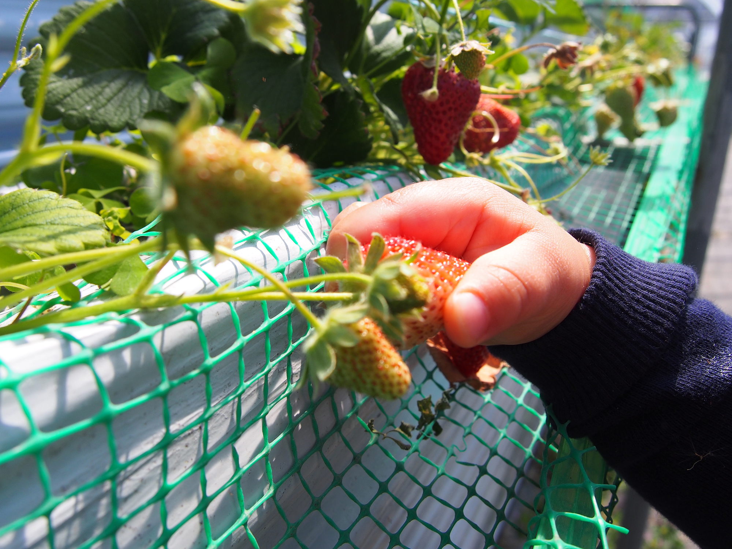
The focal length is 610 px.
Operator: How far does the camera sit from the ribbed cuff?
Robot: 20.3 cm
